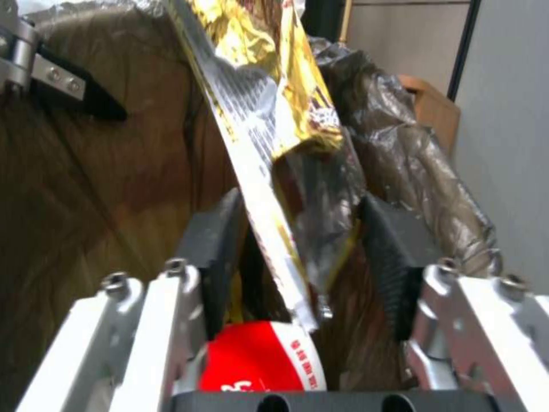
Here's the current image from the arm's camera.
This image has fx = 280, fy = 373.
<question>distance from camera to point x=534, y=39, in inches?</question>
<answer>22.1 inches.</answer>
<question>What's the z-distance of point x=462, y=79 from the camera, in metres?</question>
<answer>0.655 metres.</answer>
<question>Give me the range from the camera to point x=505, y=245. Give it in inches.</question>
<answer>24.7 inches.</answer>
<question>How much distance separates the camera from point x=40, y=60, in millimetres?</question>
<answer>157 millimetres.</answer>
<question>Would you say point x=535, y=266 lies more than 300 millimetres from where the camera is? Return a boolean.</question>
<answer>True</answer>
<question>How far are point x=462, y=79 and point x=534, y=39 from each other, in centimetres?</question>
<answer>12.8 centimetres.</answer>
